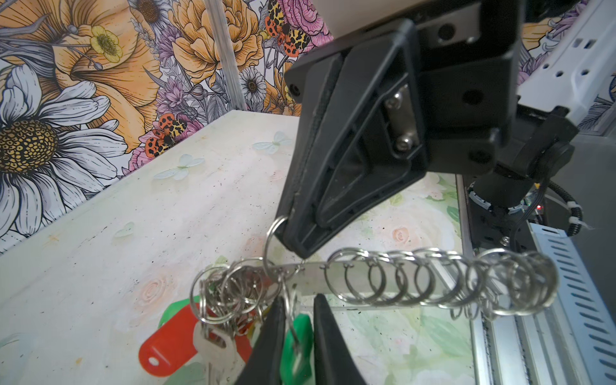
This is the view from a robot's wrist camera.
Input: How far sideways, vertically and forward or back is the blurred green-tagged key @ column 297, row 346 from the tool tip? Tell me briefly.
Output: I'd say 0 millimetres left, 1 millimetre down and 14 millimetres back.
